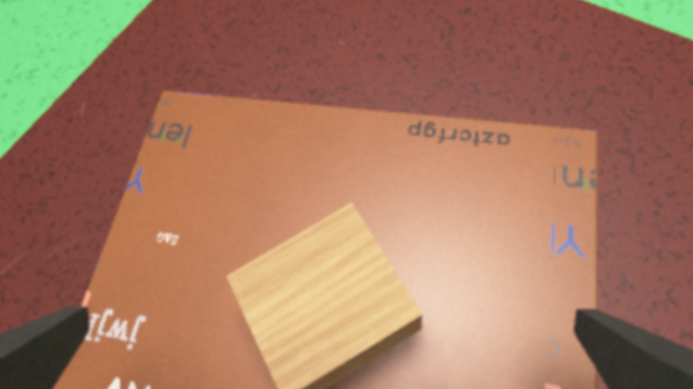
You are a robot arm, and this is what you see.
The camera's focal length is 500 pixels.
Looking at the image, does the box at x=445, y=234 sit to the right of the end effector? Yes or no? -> Yes.
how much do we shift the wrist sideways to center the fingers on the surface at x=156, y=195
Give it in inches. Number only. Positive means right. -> -2.7
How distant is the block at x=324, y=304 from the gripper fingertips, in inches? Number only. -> 0.9
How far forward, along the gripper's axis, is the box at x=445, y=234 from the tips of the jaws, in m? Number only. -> 0.060
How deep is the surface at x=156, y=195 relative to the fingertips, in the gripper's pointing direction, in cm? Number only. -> 8.7
